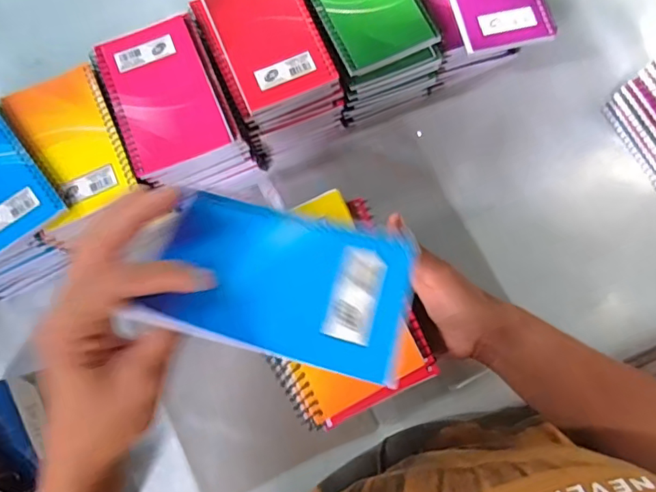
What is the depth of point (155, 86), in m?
0.426
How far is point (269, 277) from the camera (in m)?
0.258
